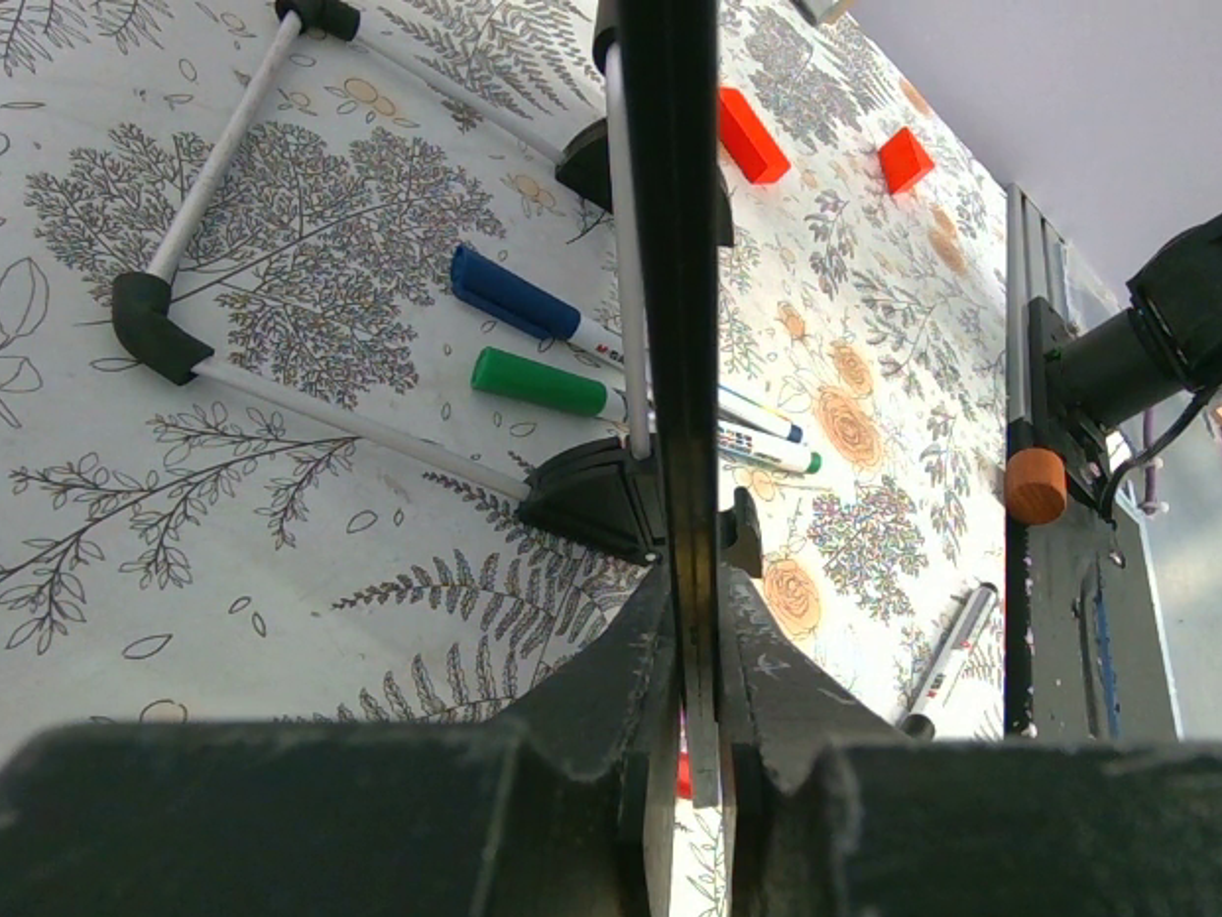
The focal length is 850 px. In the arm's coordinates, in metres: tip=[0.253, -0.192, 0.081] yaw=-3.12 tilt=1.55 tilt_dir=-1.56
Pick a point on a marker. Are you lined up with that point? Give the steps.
Marker: at (951, 654)
Where the gripper would land if it went straight down: (498, 721)
Error right in the image: about 0.177 m
Error up in the image: about 0.072 m
Image right, in the arm's axes = (cos(yaw), sin(yaw)) = (cos(-3.12), sin(-3.12)) = (-1.000, -0.022)
Image up, in the arm's axes = (-sin(yaw), cos(yaw)) = (0.022, -1.000)
Move = error right * image right + error up * image up = 0.177 * (-1.000, -0.022) + 0.072 * (0.022, -1.000) = (-0.175, -0.076) m
Goal = tip + move = (0.253, -0.192) + (-0.175, -0.076) = (0.078, -0.268) m
Distance to move = sqrt((-0.175)^2 + (-0.076)^2) = 0.191 m
Lined up (within 0.02 m)? 0.191 >= 0.02, so no
